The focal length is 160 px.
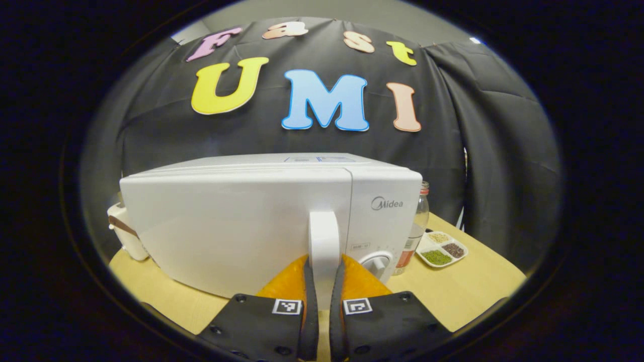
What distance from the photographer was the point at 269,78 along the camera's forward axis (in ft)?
1.655

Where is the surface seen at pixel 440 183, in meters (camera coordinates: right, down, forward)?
(0.633, 0.002, 0.689)

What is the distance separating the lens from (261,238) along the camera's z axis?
13.5 centimetres

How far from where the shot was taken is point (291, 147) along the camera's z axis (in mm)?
581

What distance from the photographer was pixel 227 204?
0.124 m

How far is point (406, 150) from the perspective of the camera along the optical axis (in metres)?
0.657

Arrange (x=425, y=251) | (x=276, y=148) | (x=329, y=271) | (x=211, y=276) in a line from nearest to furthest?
(x=329, y=271)
(x=211, y=276)
(x=425, y=251)
(x=276, y=148)

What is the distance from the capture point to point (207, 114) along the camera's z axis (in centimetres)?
45.2

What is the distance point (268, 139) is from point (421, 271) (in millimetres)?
670

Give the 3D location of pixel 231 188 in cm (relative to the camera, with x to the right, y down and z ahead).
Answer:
(-7.7, 0.5, 12.1)

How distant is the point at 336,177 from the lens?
0.129 m

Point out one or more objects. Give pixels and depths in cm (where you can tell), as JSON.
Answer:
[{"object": "white microwave oven", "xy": [241, 220], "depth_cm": 12.9}, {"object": "glass jar", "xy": [417, 227]}, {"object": "small white container", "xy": [126, 236]}]

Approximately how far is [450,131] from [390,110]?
42.6cm

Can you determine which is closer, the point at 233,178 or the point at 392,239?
the point at 233,178

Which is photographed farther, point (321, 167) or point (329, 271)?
point (321, 167)

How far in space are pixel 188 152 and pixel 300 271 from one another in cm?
64.6

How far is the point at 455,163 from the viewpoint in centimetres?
67.8

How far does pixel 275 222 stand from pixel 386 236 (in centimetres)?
11.1
